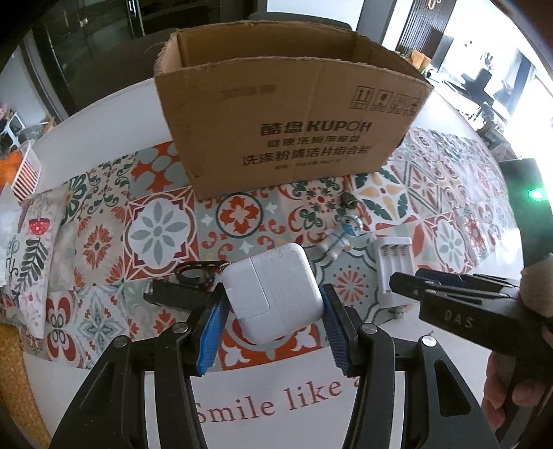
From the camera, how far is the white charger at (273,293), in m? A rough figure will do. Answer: Maybe 0.10 meters.
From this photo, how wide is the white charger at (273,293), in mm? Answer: Close to 42 millimeters.
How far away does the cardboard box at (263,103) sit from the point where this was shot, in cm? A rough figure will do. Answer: The depth is 13 centimeters.
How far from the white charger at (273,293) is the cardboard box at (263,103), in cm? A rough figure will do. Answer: 12 centimeters
